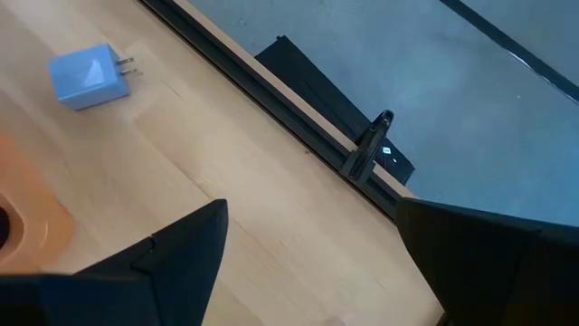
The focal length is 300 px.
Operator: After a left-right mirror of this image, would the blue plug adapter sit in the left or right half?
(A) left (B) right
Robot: B
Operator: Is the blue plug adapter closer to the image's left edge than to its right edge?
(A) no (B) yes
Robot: B
